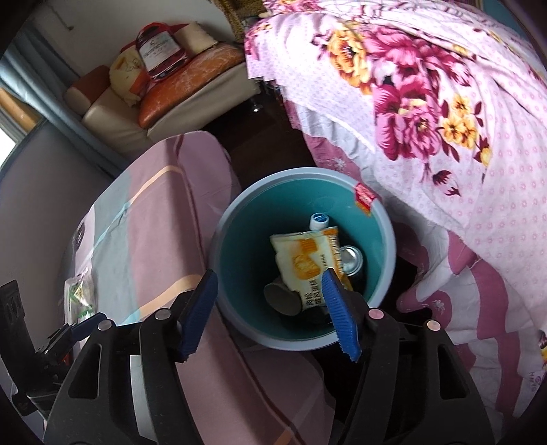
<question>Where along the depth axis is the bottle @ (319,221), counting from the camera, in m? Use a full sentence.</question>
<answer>Measured from the camera, the bottle @ (319,221) is 0.349 meters away.</answer>
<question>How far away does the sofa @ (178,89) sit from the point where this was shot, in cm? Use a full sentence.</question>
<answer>The range from the camera to the sofa @ (178,89) is 82.1 centimeters.</answer>
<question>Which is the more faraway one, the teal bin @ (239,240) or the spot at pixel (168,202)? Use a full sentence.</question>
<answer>In terms of distance to the camera, between the teal bin @ (239,240) and the spot at pixel (168,202) the larger belongs to the teal bin @ (239,240).</answer>
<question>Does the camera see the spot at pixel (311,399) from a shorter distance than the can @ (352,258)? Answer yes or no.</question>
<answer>Yes.</answer>
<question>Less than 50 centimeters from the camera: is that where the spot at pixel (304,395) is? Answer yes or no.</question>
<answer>Yes.</answer>
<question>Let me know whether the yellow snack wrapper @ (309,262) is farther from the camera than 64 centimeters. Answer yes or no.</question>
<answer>No.</answer>
